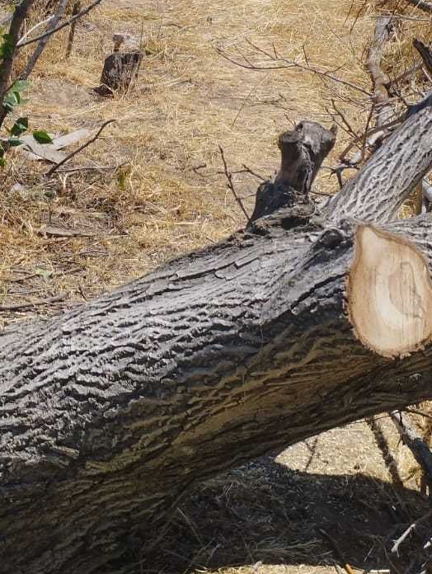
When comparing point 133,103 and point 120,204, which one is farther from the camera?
point 133,103

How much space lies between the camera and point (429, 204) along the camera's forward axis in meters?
3.43

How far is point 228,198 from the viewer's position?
462 centimetres

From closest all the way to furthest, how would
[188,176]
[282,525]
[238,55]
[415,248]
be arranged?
[415,248]
[282,525]
[188,176]
[238,55]

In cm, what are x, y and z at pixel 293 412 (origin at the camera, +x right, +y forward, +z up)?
(18, 222, -28)

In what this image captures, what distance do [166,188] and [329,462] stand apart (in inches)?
76.3

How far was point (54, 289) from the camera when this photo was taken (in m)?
3.67

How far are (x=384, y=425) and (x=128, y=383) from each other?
4.74 feet

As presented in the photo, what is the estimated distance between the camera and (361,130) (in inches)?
194

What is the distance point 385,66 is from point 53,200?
288 centimetres

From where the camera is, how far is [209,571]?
2.62 meters

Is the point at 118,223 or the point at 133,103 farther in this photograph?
the point at 133,103

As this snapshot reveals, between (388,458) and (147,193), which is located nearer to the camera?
(388,458)

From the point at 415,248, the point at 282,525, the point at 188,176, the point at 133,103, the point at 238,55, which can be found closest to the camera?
the point at 415,248

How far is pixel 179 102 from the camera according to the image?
19.4 ft

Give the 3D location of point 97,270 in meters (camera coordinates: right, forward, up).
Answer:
(-0.47, 3.84, 0.07)

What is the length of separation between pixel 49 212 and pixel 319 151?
1820 millimetres

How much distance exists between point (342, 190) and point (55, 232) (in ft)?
6.17

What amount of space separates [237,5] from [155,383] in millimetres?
6927

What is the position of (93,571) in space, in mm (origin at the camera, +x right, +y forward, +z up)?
(-302, 2492, -694)

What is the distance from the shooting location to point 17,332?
233 centimetres

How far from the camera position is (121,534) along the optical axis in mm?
2329

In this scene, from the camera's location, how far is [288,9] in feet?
26.9
